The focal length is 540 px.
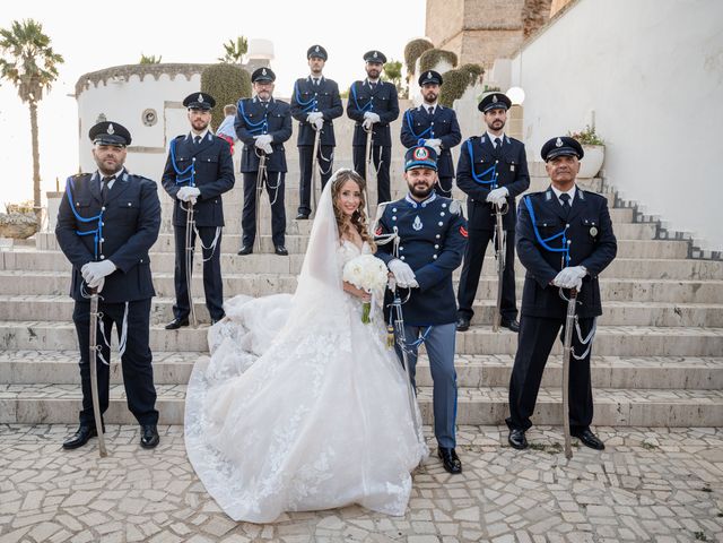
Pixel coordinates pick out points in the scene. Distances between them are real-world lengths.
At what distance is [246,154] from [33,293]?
3.21 meters

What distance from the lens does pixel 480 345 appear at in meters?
5.91

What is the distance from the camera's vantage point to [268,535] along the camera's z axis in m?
3.28

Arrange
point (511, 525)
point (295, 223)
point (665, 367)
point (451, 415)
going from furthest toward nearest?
1. point (295, 223)
2. point (665, 367)
3. point (451, 415)
4. point (511, 525)

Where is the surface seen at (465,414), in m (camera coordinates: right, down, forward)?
(0.97, 1.32, 5.01)

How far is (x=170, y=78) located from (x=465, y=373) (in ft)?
67.5

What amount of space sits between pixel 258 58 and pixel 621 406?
18235 millimetres

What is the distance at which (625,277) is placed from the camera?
7371mm

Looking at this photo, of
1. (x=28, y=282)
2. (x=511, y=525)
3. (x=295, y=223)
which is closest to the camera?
(x=511, y=525)

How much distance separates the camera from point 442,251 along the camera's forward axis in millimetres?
4125

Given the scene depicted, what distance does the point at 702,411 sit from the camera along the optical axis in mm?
5098

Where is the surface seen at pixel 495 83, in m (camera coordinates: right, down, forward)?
(3.67, -5.15, 14.82)

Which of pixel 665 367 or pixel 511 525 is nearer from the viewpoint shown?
pixel 511 525

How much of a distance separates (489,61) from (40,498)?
79.4 feet

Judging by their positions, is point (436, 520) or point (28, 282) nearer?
point (436, 520)

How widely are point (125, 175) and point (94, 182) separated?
9.9 inches

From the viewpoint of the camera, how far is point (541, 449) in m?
4.53

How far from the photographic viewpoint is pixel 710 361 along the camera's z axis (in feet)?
19.1

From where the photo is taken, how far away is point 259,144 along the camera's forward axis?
7008 millimetres

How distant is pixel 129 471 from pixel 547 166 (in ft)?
13.6

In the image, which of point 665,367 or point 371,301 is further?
point 665,367

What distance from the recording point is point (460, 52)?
24.0 metres

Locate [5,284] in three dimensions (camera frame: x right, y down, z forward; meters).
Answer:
(-4.45, 0.16, 6.76)
